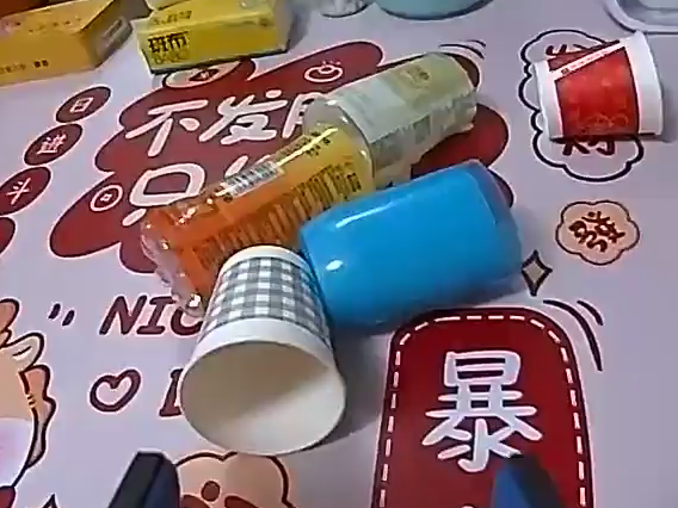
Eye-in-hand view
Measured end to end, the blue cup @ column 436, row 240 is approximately 10.0 centimetres.
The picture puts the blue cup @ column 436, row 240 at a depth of 35.1 centimetres.
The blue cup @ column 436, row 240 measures 6.4 centimetres across.
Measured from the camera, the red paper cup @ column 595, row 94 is 43.3 centimetres away.
